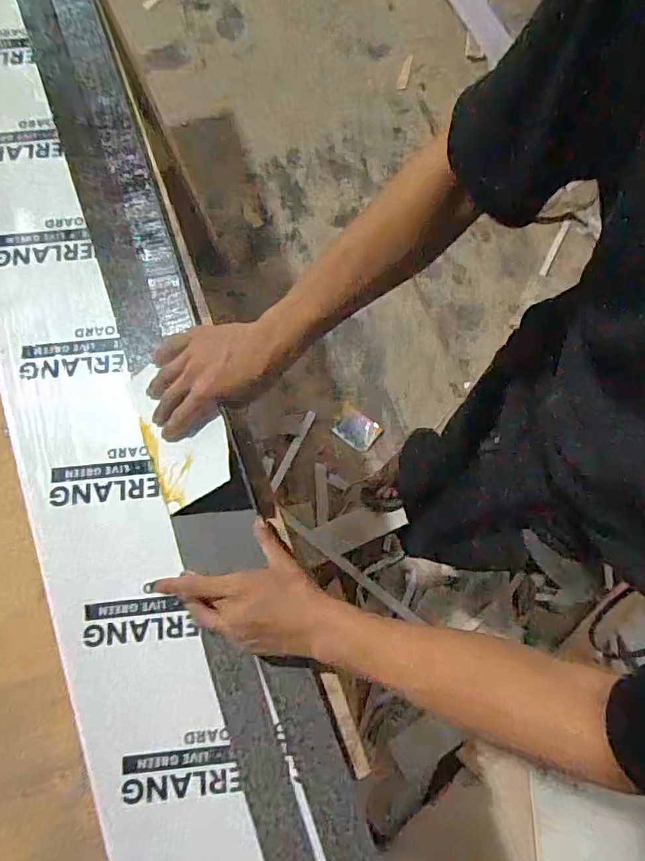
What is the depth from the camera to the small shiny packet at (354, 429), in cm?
137.5
